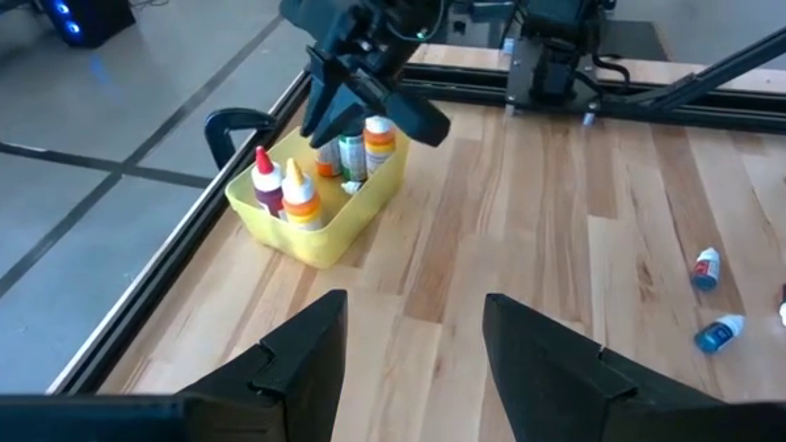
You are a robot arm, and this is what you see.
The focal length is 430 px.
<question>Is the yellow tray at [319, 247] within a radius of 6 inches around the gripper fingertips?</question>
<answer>no</answer>
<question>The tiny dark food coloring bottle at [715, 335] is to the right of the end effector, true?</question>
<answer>yes</answer>
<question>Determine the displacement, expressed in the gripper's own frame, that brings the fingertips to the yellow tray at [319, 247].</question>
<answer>2.9 inches left; 3.6 inches down; 11.3 inches forward</answer>
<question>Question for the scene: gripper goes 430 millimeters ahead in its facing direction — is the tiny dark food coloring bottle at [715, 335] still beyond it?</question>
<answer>no</answer>
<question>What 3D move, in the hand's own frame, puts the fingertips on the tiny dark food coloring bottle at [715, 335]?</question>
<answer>10.6 inches right; 5.5 inches down; 8.3 inches forward</answer>
